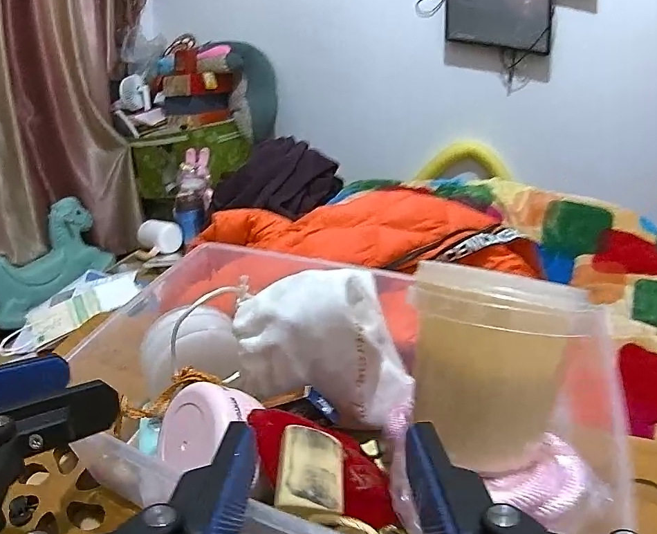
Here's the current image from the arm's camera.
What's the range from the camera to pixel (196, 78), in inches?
The camera is 62.7in from pixel (196, 78).
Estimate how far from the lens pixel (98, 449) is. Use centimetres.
Roughly 14.0cm from the viewpoint.
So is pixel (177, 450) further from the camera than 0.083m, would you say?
Yes.
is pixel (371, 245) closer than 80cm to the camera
Yes.
